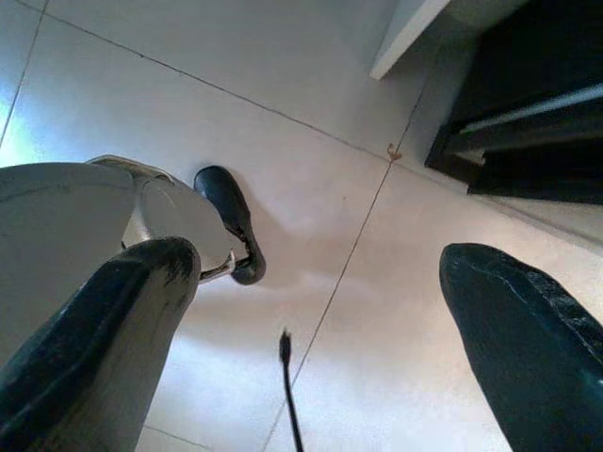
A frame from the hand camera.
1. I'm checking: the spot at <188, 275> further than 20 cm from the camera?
No
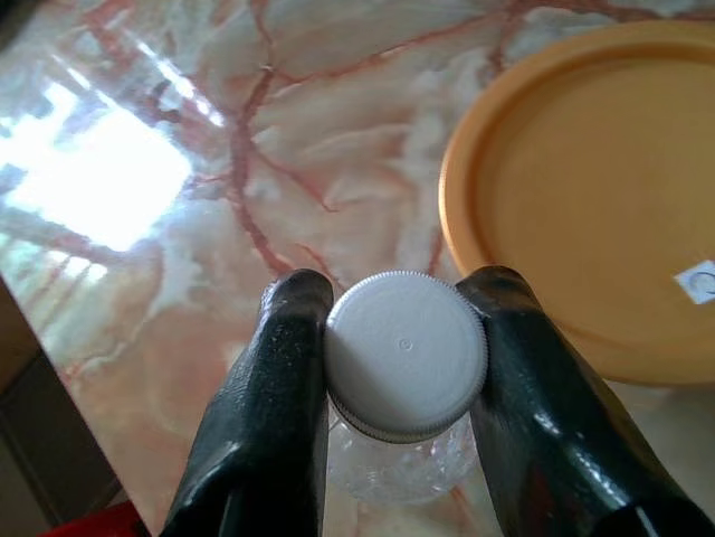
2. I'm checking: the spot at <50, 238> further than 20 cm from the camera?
Yes
